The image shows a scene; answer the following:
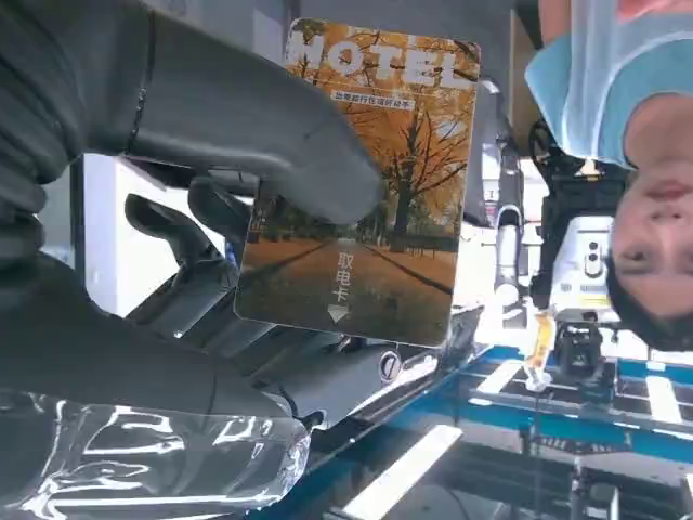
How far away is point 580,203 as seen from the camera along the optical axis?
5.724 feet

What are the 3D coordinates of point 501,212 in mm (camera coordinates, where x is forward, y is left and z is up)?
(1813, -610, 185)

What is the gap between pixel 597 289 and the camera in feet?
5.53

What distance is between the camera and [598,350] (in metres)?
1.85

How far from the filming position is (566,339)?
1.85 meters

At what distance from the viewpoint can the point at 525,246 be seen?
187.3 centimetres

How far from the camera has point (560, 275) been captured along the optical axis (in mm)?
1733

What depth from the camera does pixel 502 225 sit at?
6.018 ft

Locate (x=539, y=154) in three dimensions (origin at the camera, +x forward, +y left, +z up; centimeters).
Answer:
(194.3, -81.6, 44.6)

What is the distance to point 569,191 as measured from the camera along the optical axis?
1.76 meters

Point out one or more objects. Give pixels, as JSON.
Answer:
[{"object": "hotel key card", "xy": [408, 238]}]
